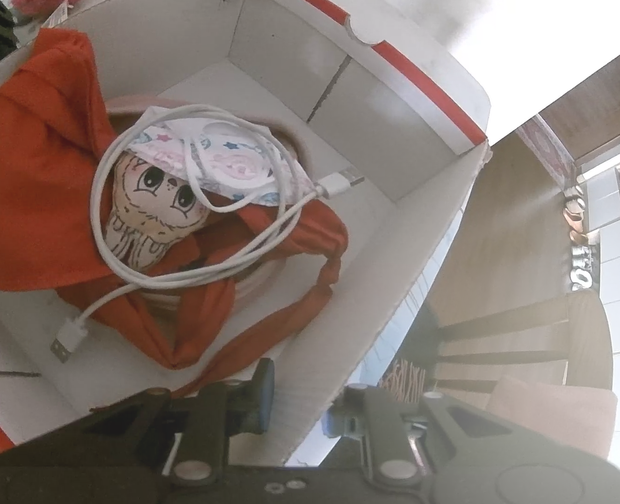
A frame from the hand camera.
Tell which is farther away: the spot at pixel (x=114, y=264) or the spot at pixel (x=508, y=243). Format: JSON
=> {"value": "spot at pixel (x=508, y=243)"}
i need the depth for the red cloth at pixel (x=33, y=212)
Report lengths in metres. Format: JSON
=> {"value_m": 0.112}
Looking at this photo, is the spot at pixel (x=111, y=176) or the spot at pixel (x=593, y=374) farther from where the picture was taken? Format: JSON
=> {"value": "spot at pixel (x=593, y=374)"}
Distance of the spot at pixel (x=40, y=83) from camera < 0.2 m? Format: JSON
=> {"value": true}
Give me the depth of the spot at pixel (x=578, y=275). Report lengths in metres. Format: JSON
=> {"value_m": 1.723}
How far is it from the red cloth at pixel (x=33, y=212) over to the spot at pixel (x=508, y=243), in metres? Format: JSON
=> {"value_m": 1.834}
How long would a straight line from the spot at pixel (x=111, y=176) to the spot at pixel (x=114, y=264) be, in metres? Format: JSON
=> {"value_m": 0.043}
